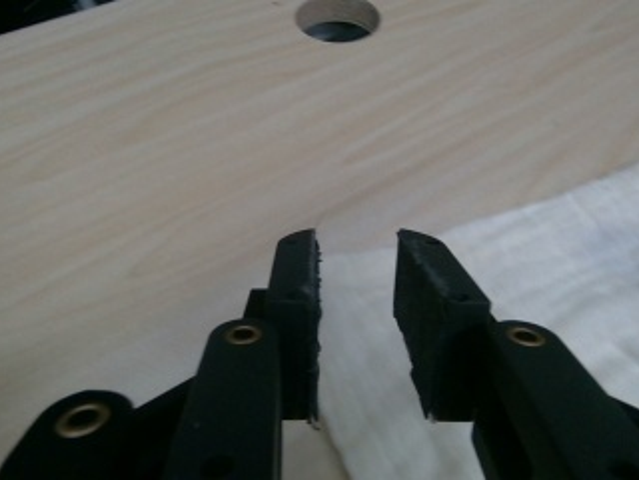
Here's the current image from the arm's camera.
**Please determine how far apart the spot at [366, 255] and the spot at [254, 77] are. Report lengths in millimetres.**
115 mm

**Please determine how far apart the spot at [62, 87] and the spot at [40, 237] are. Report lengths in millimetres.**
89 mm

**Please determine how far apart the spot at [566, 59] and the spot at [414, 313] are. Report lengths in millimetres.**
215 mm

